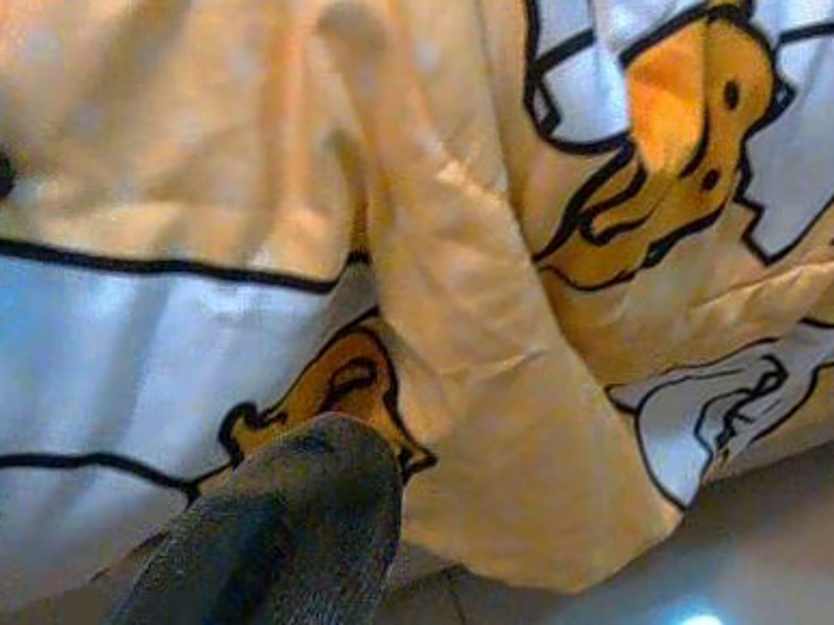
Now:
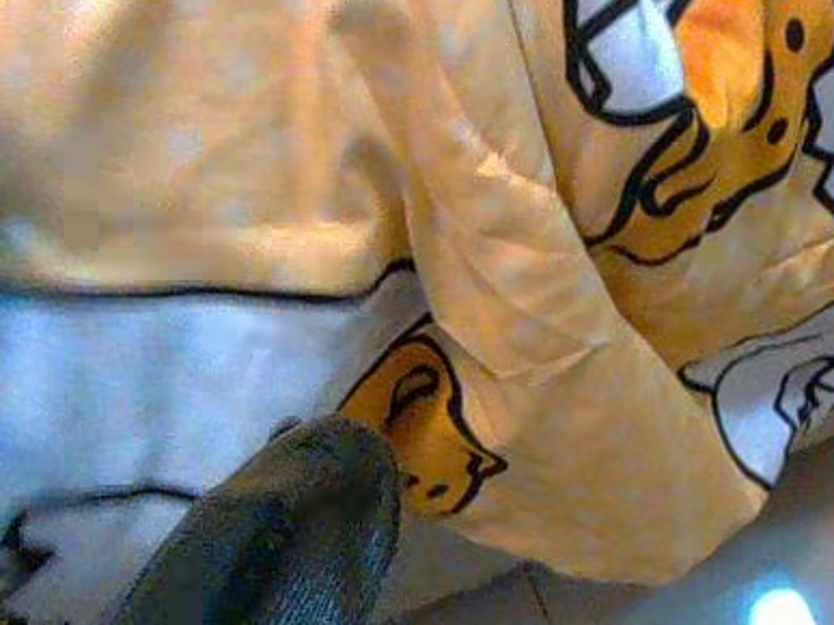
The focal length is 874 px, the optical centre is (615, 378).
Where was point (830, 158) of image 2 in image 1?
[759, 209]
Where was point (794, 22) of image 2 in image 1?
[731, 84]
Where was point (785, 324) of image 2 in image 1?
[710, 357]
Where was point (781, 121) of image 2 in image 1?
[714, 171]
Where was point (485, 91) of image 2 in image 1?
[452, 103]
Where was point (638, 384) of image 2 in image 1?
[568, 393]
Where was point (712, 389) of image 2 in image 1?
[635, 410]
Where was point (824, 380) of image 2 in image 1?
[742, 411]
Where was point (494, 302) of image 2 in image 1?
[441, 301]
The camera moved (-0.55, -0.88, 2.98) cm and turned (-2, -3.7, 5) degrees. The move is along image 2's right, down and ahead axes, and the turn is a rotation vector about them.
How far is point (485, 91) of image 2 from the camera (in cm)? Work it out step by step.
In image 1: (452, 103)
Lens distortion: small
With the camera's turn undone = (452, 103) rotated by (2, 3.7, -5) degrees = (484, 85)
Parallax in y = 85 − 91 = -6 px, too small to triangulate
Depth ≈ 26.7 cm
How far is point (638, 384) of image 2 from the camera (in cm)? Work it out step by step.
In image 1: (568, 393)
Lens distortion: small
With the camera's turn undone = (568, 393) rotated by (2, 3.7, -5) degrees = (625, 364)
Parallax in y = 364 − 384 = -20 px
Pixels from centre = 364 − 378 = -14 px
Depth = (focal length × move down − pixels from centre × move ahead) ÷ parallax = (874 × (-0.88) − (-14) × 2.98) ÷ (-20) = (-769.12 − (-41.72)) ÷ (-20) = -727.4 ÷ (-20) = 36.4 cm
